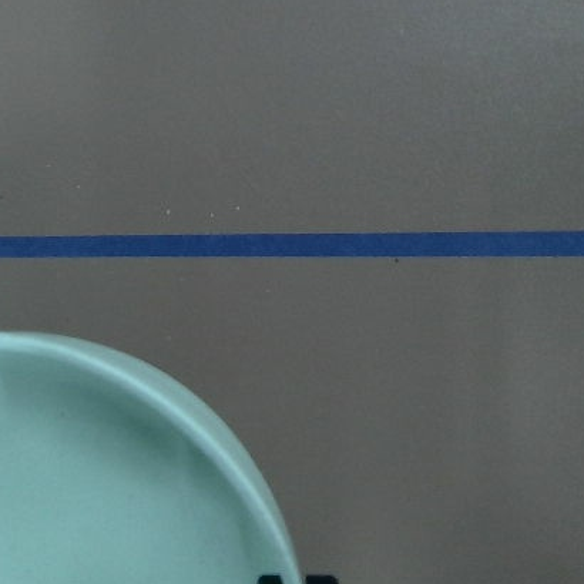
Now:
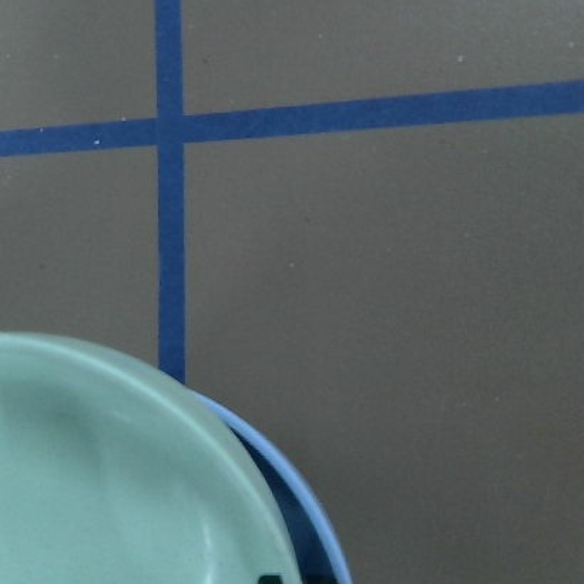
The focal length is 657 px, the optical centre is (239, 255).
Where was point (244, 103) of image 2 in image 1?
[27, 231]
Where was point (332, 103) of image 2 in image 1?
[87, 235]
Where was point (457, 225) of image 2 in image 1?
[167, 329]
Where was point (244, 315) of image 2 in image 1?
hidden
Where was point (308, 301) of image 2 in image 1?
hidden
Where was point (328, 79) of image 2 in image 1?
[85, 217]
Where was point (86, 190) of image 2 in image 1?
out of view
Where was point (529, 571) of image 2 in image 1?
hidden
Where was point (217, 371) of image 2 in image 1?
hidden
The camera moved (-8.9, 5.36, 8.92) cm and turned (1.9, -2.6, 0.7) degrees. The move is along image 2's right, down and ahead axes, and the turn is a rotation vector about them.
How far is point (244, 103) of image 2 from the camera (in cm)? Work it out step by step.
In image 1: (27, 231)
Lens distortion: small
Corrected for the turn = (27, 231) rotated by (-1.9, 2.6, -0.7) degrees = (59, 255)
Parallax in x = 59 - 244 = -185 px
Pixels from centre = 59 - 239 = -180 px
Depth = (focal length * move right - pixels from centre * move ahead) / parallax = (657 * (-8.9) - (-180) * 8.92) / (-185) = (-5847.3 - (-1605.6)) / (-185) = -4241.7 / (-185) = 22.9 cm
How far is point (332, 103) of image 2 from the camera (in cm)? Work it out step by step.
In image 1: (87, 235)
Lens distortion: small
Corrected for the turn = (87, 235) rotated by (-1.9, 2.6, -0.7) degrees = (118, 259)
Parallax in x = 118 - 332 = -214 px
Pixels from centre = 118 - 239 = -121 px
Depth = (focal length * move right - pixels from centre * move ahead) / parallax = (657 * (-8.9) - (-121) * 8.92) / (-214) = (-5847.3 - (-1079.32)) / (-214) = -4767.98 / (-214) = 22.3 cm
